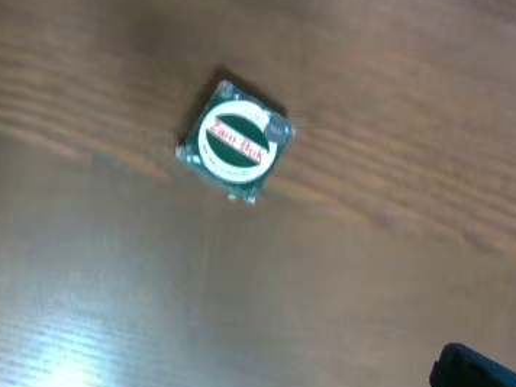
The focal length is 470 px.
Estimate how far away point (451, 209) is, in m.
0.38
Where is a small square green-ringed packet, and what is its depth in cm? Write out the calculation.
Location: (232, 147)
Edges: (212, 180), (262, 103)
Size in the image = √((262 - 212)² + (180 - 103)²) = 92 px
Physical size ≈ 6.4 cm
Distance = focal length · physical size / size in the image = 470 · 6.4 / 92 = 32.7 cm
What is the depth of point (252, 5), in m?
0.35
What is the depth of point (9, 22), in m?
0.33
